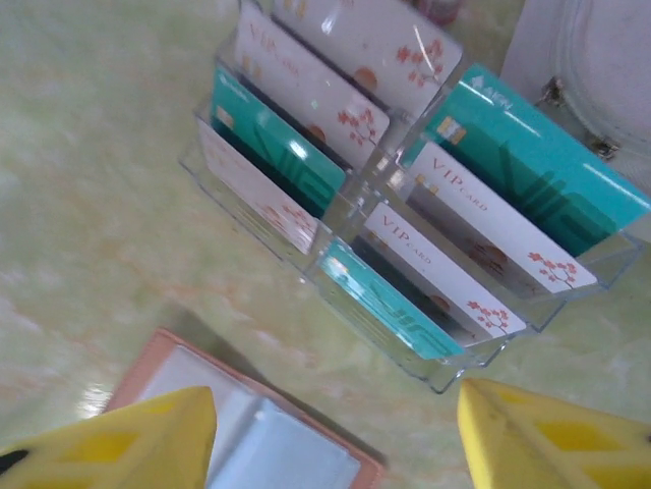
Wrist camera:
Q: If the teal card @ (539,168) were shoved to the right across the picture, would it head toward the edge or the middle?
1) the middle 2) the edge
A: 2)
Q: Seen from the camera, is the motion left or right when the hand shifts sideways from where the teal card @ (539,168) is to where the white VIP card @ (286,71) is?
1) right 2) left
A: 2)
